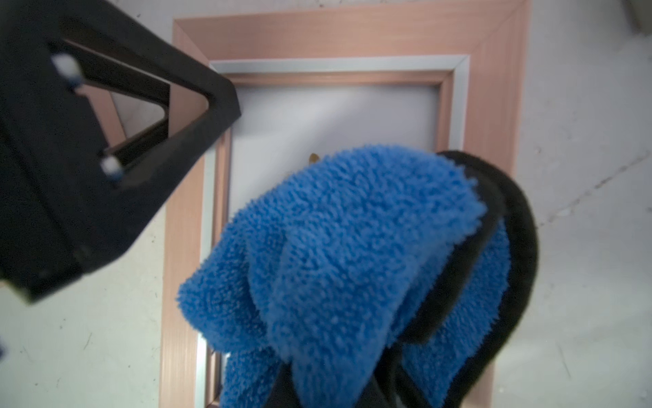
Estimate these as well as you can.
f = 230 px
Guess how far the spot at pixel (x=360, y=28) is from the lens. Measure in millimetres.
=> Somewhere near 96 mm.
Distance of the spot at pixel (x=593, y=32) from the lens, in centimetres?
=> 9.2 cm or so.
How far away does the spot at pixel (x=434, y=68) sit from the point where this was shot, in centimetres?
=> Somewhere near 9.6 cm.
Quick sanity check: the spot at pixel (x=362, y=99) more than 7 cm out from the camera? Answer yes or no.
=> Yes.
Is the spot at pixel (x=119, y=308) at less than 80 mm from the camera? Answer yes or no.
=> No.
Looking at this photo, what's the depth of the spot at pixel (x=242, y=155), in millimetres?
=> Approximately 120 mm.
